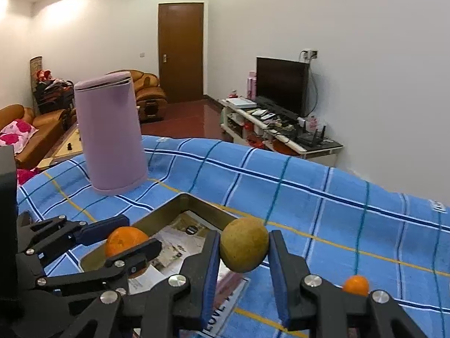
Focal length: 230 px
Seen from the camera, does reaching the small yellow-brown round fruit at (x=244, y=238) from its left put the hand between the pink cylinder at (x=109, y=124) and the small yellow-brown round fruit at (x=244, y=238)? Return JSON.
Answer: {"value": "yes"}
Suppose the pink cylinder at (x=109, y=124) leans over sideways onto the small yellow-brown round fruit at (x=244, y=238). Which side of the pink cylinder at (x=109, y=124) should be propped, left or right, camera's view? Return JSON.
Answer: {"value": "right"}
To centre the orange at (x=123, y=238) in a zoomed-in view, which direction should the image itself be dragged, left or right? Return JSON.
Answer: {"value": "right"}
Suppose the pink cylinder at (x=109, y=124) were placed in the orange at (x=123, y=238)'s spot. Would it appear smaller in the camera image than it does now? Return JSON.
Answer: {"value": "no"}
